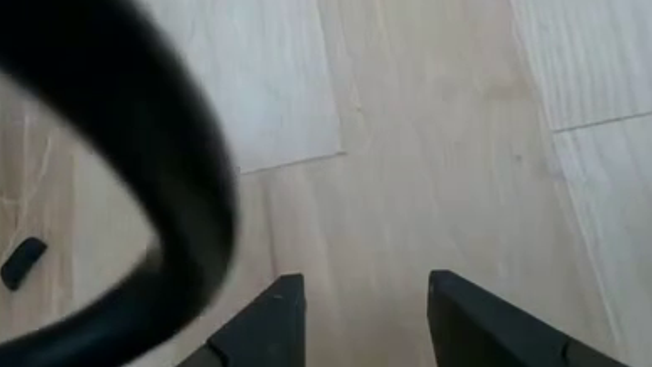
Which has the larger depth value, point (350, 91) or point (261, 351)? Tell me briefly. Point (350, 91), by depth.
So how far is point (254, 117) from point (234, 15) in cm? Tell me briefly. Straight line: 3.0 cm.
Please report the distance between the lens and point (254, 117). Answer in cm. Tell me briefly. 13.4 cm, roughly.
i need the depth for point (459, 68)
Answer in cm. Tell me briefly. Looks like 13.0 cm.
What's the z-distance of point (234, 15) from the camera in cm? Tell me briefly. Point (234, 15) sits about 14.4 cm away.
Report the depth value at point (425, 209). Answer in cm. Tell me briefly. Around 12.1 cm.
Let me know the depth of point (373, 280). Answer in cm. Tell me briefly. Somewhere near 11.8 cm.
